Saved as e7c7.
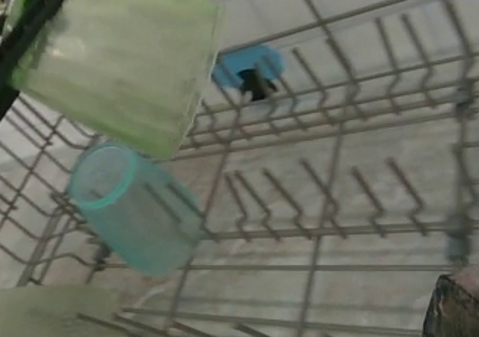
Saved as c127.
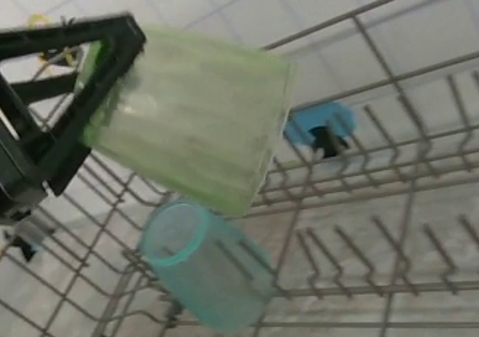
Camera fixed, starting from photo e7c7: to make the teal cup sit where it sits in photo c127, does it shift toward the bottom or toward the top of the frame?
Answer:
toward the bottom
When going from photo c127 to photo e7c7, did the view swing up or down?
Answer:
down
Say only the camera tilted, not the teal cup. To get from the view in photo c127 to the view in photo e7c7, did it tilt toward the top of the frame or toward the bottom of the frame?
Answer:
toward the bottom of the frame
